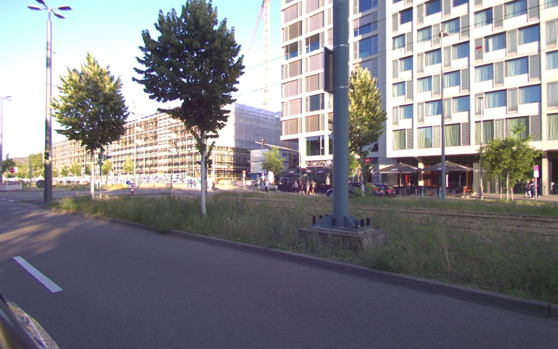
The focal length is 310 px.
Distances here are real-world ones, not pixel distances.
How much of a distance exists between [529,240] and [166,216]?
888 cm

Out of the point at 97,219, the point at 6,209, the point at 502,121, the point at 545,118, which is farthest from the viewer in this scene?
the point at 502,121

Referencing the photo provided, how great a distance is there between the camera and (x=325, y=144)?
46370 mm

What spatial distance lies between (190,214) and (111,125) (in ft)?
34.3

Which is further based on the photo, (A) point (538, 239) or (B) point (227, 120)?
(B) point (227, 120)

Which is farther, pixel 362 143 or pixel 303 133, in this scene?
pixel 303 133

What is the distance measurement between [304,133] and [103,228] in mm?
41661

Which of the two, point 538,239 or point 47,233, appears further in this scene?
point 47,233

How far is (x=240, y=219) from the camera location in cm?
903

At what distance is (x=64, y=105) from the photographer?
1501 centimetres

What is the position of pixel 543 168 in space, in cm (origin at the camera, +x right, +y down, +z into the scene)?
(2539, -53, 2963)

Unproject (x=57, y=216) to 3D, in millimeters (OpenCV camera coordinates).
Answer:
(-9280, 1718, 13038)

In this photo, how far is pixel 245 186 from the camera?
217 ft

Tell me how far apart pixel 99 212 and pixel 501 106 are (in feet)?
116

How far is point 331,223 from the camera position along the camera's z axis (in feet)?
28.7

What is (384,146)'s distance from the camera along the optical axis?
40.4 metres

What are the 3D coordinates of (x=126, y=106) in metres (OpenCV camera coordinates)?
(-8.13, -3.53, 16.52)

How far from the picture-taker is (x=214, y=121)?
9.76m

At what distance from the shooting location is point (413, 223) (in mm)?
7178

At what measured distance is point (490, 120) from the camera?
31413 mm

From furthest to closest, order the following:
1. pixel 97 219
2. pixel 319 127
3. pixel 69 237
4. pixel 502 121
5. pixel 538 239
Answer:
1. pixel 319 127
2. pixel 502 121
3. pixel 97 219
4. pixel 69 237
5. pixel 538 239

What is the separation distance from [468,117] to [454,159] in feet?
16.5

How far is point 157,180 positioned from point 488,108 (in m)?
65.1
